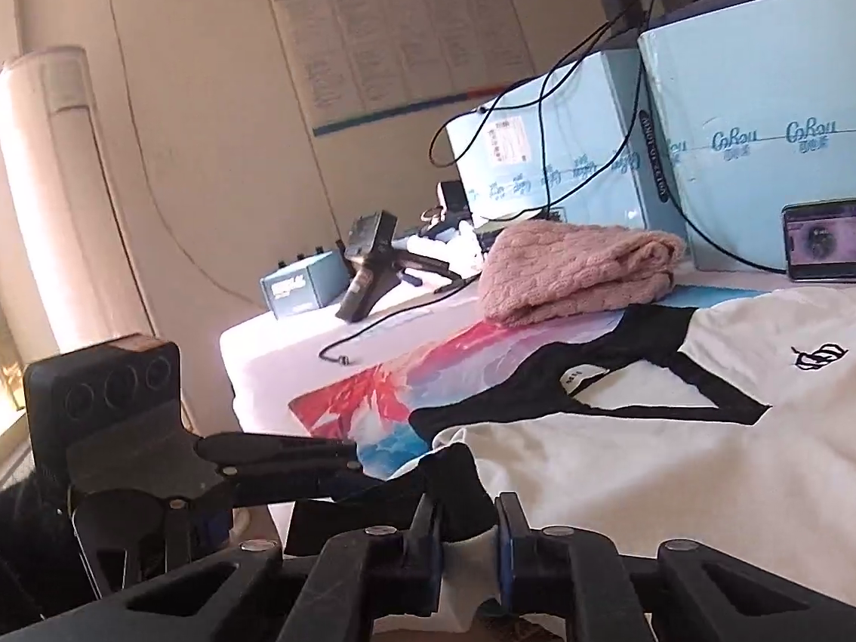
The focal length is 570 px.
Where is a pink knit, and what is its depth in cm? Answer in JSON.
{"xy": [543, 269], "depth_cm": 55.7}
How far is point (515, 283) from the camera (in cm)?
56.3
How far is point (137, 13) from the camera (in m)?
1.705
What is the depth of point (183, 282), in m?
2.028
